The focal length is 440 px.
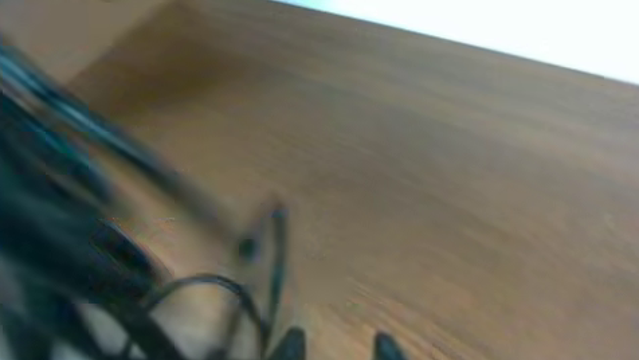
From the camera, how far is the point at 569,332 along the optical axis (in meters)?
0.364

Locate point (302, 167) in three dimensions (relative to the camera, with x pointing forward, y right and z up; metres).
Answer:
(0.571, -0.021, 0.016)

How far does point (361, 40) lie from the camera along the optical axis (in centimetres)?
69.7

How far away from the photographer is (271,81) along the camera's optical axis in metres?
0.699

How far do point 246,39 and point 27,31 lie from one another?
0.377m

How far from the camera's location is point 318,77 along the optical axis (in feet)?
2.209

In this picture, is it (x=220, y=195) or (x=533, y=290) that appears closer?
(x=533, y=290)

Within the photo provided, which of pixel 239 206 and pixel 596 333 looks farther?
pixel 239 206

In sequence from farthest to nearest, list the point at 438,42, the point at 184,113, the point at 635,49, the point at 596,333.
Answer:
the point at 184,113, the point at 438,42, the point at 635,49, the point at 596,333

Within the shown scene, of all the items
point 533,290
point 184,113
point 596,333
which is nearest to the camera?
point 596,333

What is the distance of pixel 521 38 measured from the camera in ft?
1.850

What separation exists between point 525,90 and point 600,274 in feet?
0.833

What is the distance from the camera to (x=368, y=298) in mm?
437

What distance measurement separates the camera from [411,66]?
0.629m

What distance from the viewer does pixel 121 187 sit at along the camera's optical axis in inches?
25.51

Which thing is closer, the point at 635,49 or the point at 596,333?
the point at 596,333

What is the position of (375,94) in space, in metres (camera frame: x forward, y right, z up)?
(0.616, 0.079, 0.119)

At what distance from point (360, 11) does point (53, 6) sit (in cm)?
54.8

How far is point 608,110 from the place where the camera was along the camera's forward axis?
48.9 centimetres

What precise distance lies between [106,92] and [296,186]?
1.555 feet

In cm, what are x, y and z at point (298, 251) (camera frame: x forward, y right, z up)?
(49.5, -2.3, -8.2)

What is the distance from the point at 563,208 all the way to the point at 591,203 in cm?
2.8

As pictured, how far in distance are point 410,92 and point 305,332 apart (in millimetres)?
348
